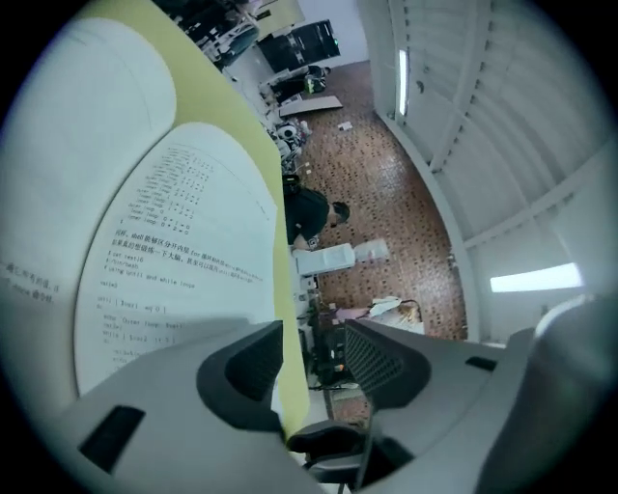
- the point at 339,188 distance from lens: 263.5 cm
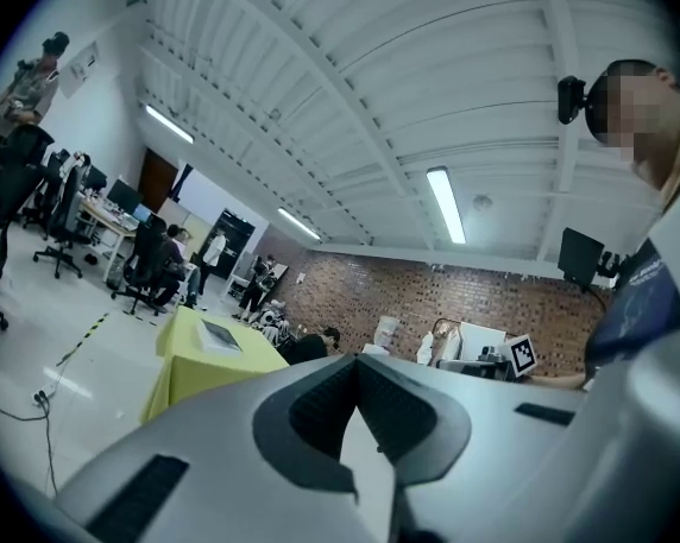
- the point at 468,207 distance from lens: 194.5 cm
